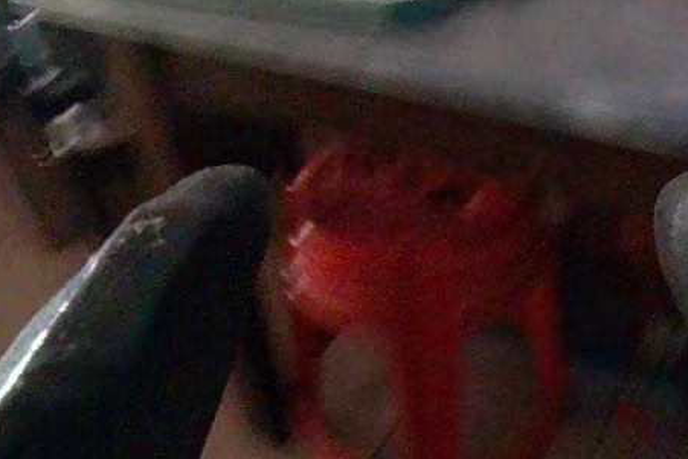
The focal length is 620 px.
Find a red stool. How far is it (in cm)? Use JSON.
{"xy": [420, 253], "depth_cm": 63.2}
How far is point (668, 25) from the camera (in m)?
0.413
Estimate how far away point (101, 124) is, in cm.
92.5
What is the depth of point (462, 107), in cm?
38.7
